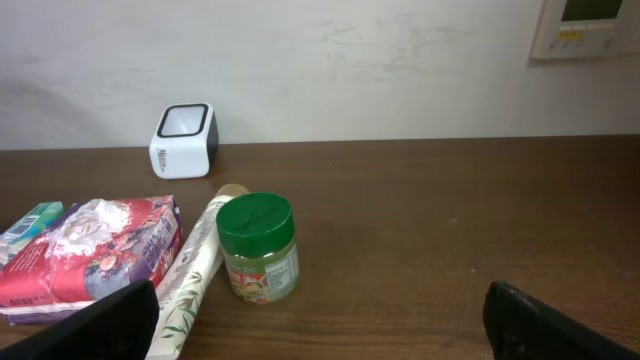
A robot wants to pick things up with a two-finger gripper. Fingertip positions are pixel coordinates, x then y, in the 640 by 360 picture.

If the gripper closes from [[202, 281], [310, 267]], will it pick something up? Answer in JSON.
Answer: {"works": false, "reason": "slips"}

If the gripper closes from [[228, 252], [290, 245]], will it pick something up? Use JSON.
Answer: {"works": false, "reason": "too_narrow"}

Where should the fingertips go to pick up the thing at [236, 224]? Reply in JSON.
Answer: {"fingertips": [[209, 248], [304, 230]]}

